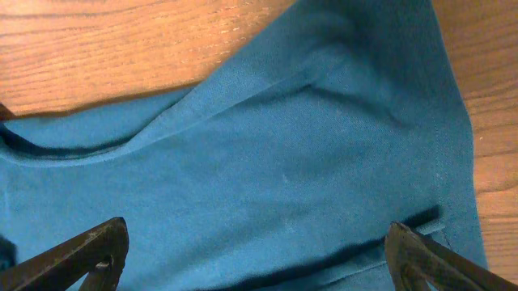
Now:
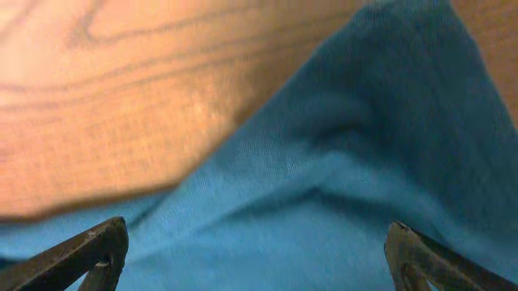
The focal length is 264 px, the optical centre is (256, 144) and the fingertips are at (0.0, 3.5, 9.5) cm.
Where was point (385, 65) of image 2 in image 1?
out of view
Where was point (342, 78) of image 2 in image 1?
[336, 2]
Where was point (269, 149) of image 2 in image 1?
[277, 52]
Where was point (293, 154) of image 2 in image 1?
[295, 55]
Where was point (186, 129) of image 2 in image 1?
[211, 39]
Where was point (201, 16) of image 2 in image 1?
out of view
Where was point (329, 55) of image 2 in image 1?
out of view
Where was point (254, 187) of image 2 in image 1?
[262, 82]
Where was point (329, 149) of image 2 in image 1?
[321, 54]
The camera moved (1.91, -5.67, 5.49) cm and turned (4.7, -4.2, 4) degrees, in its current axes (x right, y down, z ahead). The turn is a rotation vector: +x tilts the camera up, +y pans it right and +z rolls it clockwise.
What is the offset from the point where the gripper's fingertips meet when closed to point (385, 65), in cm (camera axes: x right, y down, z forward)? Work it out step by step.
Same point in image 1: out of view, so can't triangulate
Estimated depth ≈ 12.8 cm
Right of the camera = (x - centre x) * depth / focal length = (385 - 256) * 12.8 / 264 = 6.3 cm
Down from the camera = (y - centre y) * depth / focal length = (65 - 144) * 12.8 / 264 = -3.8 cm
From the fingertips = (right, down, depth) - fingertips = (6.3, -3.8, 12.8) - (0.0, 3.5, 9.5) = (6.3, -7.3, 3.3) cm
Would the fingertips close on that exact spot? no
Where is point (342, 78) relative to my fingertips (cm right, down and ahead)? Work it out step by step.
Same point in image 1: (336, 2)
Lens distortion: small
Without the rotation = (336, 2) rotated by (-4.7, 4.2, -4) degrees = (345, 20)
Disparity in y = 20 - 78 = -58 px
Pixels from centre = 20 - 144 = -124 px
Depth = (focal length * move down - pixels from centre * move ahead) / disparity = (264 * (-5.67) - (-124) * 5.49) / (-58) = (-1496.88 - (-680.76)) / (-58) = -816.12 / (-58) = 14.1 cm
Right of the camera = (x - centre x) * depth / focal length = (342 - 256) * 14.1 / 264 = 4.6 cm
Down from the camera = (y - centre y) * depth / focal length = (78 - 144) * 14.1 / 264 = -3.5 cm
From the fingertips = (right, down, depth) - fingertips = (4.6, -3.5, 14.1) - (0.0, 3.5, 9.5) = (4.6, -7.0, 4.6) cm
Would the fingertips close on that exact spot? no
